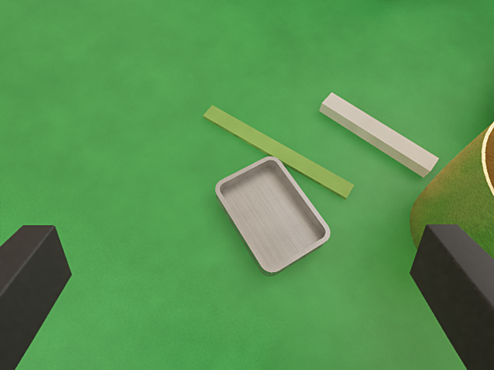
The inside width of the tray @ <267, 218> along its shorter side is 0.046 m.
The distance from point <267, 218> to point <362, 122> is 0.109 m.
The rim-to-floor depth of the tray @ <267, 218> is 0.011 m.
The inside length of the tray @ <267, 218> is 0.066 m.
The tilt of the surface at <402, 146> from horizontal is 0 deg.
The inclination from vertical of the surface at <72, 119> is 90 deg.
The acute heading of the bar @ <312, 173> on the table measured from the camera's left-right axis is 33 deg.
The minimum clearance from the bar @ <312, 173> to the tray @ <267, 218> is 0.006 m.
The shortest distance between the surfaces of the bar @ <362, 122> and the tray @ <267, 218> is 0.066 m.
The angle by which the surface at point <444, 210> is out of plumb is 2 deg.
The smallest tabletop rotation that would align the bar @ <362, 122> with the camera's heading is 55 deg.
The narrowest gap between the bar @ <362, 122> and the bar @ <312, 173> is 0.042 m.
